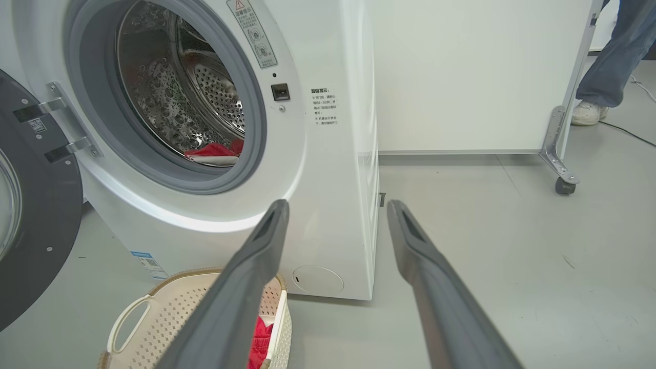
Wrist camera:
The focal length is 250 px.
What's the spatial distance between the point at <580, 25> and the point at <587, 266> in mm? Number only. 610
Which has more distance from the camera: the point at <135, 84> or the point at <327, 149>? point at <135, 84>
From the camera, how far is the point at <580, 25> in mm? Number only. 611
distance from the point at <130, 297> to the point at <135, 84> in mm? Number only. 541
What depth would a depth sensor at the camera report for the point at <130, 297> in mm? Number only. 666
What is the depth value of the point at <331, 299> in mm? Number only. 589
Give the depth of the point at <428, 59> relative to the camera. (Unit: mm) Number only. 743
Is distance camera to the point at <587, 266> smaller than 1000 mm? Reply YES or NO. YES
